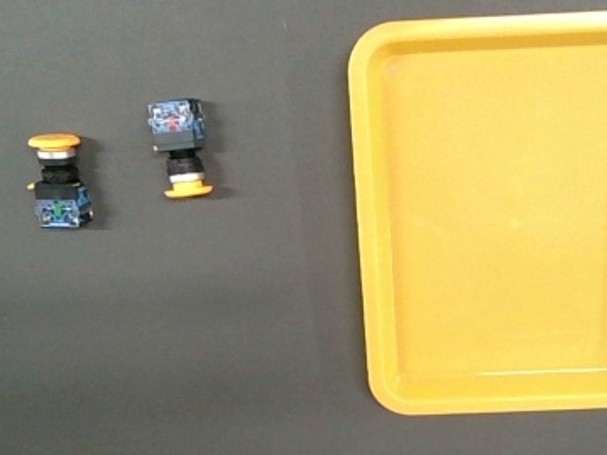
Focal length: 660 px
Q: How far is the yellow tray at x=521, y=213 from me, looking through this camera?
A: 54.6 cm
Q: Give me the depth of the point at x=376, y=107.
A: 53.4 cm
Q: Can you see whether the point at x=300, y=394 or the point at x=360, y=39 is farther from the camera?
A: the point at x=300, y=394
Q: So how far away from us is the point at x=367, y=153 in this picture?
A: 52.6 cm
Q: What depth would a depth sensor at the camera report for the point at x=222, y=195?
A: 58.5 cm
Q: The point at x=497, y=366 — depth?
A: 58.0 cm
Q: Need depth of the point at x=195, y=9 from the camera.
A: 55.5 cm
